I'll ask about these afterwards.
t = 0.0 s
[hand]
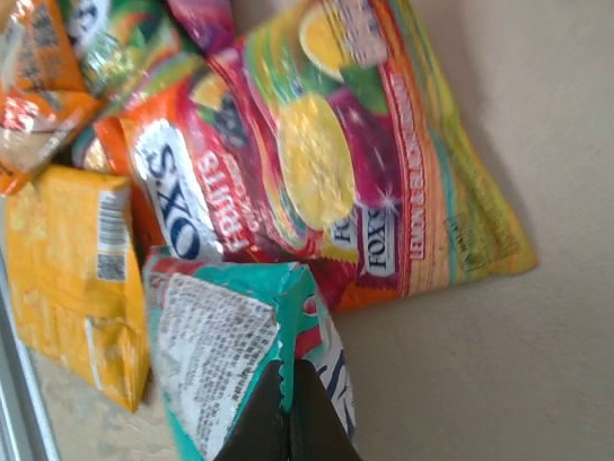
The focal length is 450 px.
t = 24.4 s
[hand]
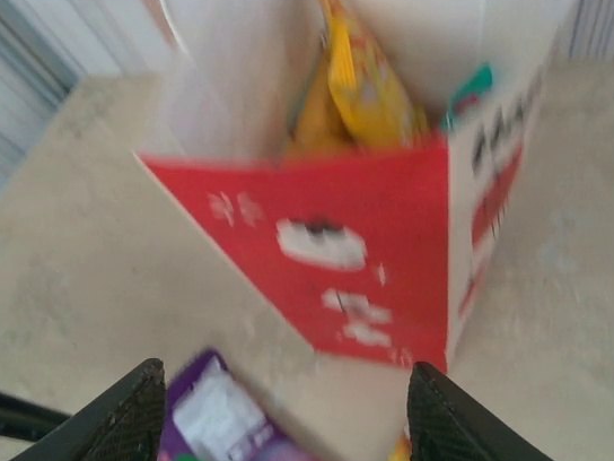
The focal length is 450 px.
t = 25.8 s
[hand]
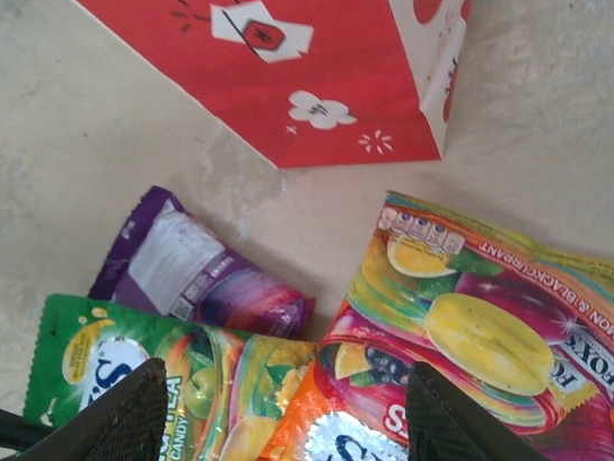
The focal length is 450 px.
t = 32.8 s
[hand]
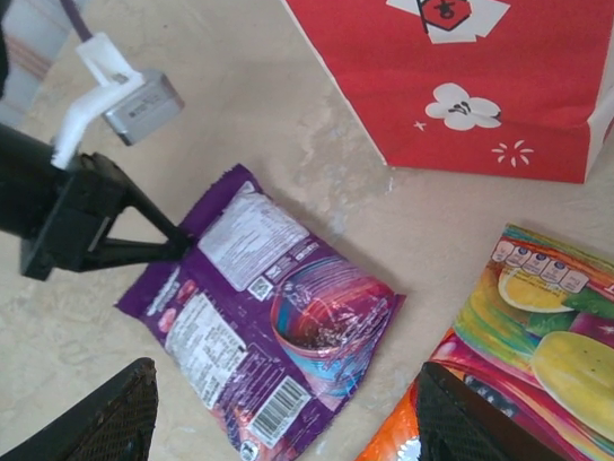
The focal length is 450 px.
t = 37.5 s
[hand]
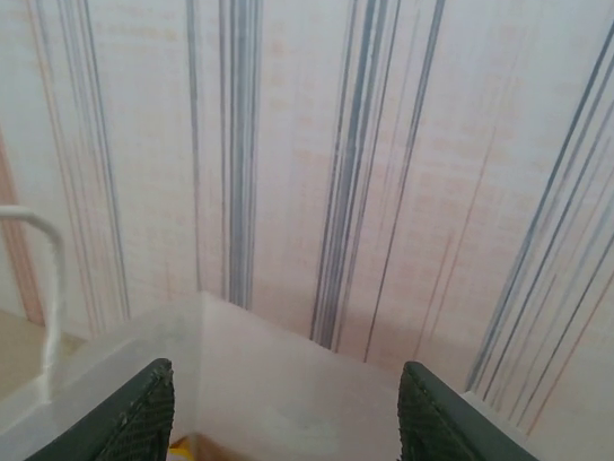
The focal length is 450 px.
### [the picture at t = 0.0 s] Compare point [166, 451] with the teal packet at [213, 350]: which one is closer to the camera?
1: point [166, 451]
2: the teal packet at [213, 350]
2

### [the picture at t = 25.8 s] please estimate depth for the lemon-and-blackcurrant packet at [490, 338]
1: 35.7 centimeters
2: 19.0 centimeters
2

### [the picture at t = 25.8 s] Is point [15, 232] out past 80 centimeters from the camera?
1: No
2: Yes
1

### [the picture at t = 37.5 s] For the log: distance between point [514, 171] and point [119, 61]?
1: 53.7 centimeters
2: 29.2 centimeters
2

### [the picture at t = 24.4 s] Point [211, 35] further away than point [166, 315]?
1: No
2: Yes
1

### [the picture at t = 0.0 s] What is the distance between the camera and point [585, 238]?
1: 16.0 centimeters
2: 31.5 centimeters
1

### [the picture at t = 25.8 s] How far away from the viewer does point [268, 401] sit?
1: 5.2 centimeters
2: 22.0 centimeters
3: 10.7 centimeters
2

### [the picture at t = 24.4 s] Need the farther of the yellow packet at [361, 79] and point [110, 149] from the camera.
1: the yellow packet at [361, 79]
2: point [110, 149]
2

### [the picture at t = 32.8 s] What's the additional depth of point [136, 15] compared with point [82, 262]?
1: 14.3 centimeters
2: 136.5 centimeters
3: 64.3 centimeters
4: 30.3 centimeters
4

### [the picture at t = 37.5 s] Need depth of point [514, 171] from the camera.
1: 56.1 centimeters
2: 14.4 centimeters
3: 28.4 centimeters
3

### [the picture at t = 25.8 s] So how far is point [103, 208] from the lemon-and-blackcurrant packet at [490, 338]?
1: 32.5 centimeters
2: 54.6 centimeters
1

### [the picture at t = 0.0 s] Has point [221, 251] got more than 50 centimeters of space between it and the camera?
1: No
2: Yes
1

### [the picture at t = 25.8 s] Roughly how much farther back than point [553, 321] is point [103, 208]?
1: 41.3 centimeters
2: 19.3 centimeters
2

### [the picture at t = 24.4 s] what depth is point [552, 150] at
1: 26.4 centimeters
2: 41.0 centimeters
2

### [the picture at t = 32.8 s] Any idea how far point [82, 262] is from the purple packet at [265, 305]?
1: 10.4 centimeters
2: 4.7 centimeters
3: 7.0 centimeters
1

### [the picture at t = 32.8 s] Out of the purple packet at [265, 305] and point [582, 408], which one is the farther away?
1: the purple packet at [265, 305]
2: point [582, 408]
1

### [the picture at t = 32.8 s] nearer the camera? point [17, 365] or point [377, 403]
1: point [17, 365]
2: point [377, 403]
2

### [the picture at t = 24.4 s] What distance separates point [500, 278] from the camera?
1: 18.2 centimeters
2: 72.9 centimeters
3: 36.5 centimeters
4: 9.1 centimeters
3

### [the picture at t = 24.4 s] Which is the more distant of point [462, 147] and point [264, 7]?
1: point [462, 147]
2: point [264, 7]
2

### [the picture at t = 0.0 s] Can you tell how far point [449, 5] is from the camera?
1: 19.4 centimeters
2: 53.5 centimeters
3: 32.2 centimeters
1

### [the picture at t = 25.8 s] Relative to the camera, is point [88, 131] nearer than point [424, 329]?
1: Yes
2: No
2

